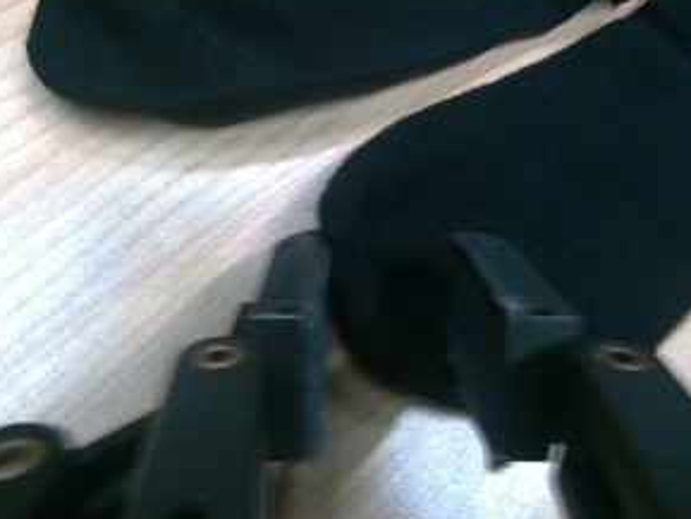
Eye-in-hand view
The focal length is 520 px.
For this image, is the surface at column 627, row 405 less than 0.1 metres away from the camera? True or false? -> true
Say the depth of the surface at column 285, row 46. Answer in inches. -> 5.2 inches
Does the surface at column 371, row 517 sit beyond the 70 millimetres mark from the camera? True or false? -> true
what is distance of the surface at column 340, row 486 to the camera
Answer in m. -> 0.099 metres
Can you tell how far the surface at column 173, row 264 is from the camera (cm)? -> 10.8 centimetres
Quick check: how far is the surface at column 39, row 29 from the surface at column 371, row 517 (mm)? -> 127 millimetres
